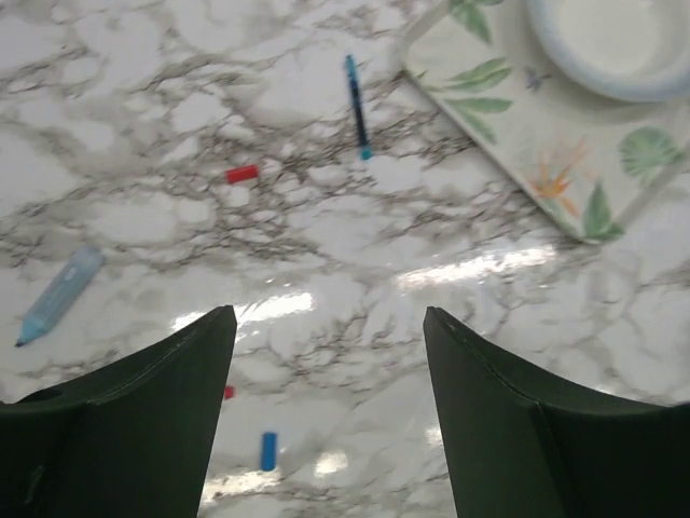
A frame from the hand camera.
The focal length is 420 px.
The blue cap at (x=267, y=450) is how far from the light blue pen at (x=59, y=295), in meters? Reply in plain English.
Estimated: 0.229 m.

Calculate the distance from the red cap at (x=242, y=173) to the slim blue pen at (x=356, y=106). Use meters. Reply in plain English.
Around 0.135 m.

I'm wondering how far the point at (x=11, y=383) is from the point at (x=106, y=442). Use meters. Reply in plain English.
That's roughly 0.396 m.

